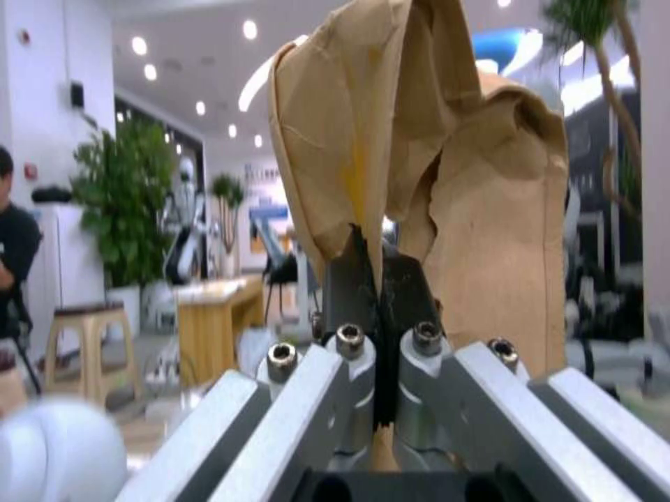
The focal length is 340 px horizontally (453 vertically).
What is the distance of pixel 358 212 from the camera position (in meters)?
0.143

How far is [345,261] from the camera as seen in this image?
126 millimetres

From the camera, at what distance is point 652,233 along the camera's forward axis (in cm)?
149.0

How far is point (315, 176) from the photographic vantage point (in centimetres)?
14.6

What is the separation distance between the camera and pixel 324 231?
14.7cm

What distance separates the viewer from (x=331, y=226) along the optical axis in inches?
5.78

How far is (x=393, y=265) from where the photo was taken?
0.413ft
